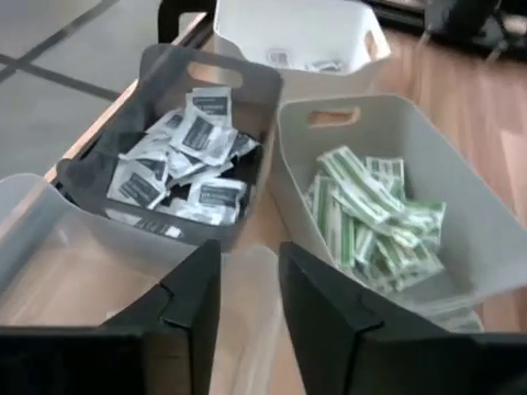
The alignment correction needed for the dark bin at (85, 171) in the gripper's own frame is 130 mm to the left and 24 mm down.
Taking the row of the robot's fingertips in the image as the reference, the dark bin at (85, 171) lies above it.
